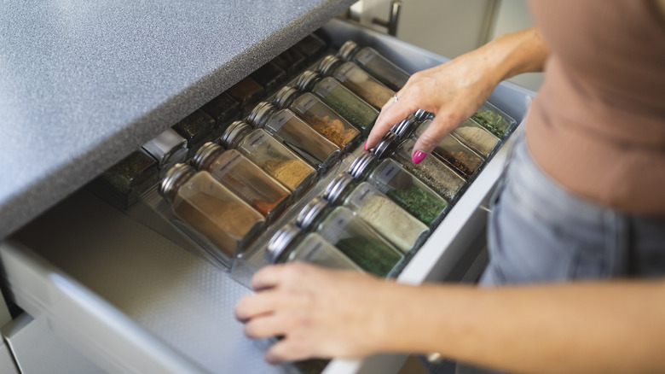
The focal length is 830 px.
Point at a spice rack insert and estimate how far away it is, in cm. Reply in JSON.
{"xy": [257, 243], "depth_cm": 76.4}
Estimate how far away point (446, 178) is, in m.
0.826
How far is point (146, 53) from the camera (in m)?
0.754
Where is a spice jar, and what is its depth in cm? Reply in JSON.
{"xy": [211, 210], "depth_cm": 75.1}
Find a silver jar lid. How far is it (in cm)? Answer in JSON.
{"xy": [175, 180], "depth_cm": 76.4}
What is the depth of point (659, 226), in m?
0.570
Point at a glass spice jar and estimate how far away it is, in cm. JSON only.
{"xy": [350, 236], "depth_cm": 74.8}
